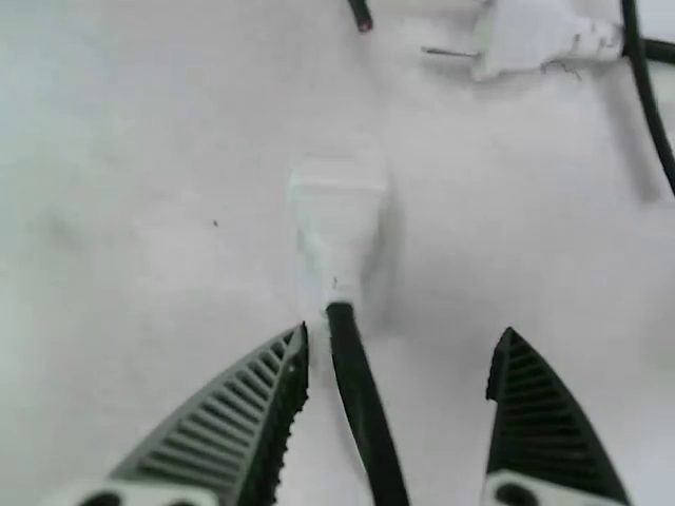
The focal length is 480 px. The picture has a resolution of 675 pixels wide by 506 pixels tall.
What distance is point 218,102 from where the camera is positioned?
0.491 feet

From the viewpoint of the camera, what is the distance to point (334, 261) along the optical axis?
0.14m

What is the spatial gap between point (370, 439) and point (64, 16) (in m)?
0.14

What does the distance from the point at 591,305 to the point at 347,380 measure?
0.12 m

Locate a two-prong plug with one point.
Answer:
(528,41)

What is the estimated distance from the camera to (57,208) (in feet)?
0.54

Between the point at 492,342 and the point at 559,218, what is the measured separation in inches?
2.14

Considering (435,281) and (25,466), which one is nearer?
(435,281)

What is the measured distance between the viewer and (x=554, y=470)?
3.45 inches

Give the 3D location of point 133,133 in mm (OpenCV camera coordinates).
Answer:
(-66, -39, 153)

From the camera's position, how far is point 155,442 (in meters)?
0.09

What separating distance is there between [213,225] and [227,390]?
0.08 meters

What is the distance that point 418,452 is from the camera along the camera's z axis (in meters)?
0.21

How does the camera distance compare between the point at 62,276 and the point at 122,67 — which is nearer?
the point at 122,67

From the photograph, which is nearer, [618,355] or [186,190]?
[186,190]

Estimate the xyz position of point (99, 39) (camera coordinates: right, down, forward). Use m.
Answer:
(-0.071, -0.064, 0.142)

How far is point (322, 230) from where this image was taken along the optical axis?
0.15 meters

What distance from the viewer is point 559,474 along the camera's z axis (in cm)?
8.7

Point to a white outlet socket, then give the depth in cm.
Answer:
(339, 216), 15.1 cm
